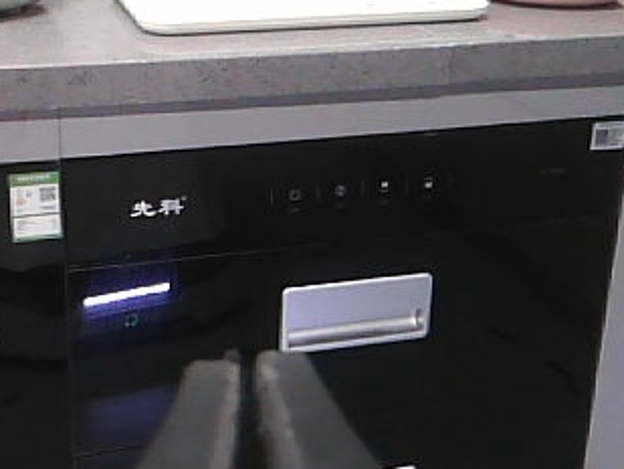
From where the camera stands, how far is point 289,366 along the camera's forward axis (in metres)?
0.113

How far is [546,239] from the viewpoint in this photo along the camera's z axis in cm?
108.7

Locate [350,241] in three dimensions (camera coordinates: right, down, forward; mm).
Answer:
(38, 7, 1010)

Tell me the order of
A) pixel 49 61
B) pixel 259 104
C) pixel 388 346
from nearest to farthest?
pixel 49 61 < pixel 259 104 < pixel 388 346

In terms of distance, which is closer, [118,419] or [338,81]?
[338,81]

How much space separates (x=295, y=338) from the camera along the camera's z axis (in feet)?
3.391

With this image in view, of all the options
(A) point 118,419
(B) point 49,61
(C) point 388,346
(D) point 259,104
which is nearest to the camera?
(B) point 49,61

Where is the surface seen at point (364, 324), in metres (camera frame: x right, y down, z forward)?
(0.054, 0.093, 1.054)

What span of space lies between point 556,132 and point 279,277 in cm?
32.0

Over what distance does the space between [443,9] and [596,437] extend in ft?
1.773

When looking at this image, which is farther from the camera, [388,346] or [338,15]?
[388,346]

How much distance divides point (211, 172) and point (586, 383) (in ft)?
1.732

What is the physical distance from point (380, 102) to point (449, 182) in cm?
12.3

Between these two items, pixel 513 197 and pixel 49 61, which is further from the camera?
pixel 513 197

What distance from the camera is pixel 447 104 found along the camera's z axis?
3.217 feet

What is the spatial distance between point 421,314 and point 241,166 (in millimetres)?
269

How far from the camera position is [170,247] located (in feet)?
3.103

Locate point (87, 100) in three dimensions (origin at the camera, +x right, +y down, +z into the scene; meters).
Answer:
(-0.195, -0.116, 0.852)

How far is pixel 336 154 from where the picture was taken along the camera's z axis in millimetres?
966

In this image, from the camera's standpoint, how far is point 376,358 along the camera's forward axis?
42.37 inches

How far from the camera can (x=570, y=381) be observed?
1.174 meters

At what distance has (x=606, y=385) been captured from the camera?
1191mm

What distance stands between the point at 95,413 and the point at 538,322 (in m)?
0.487
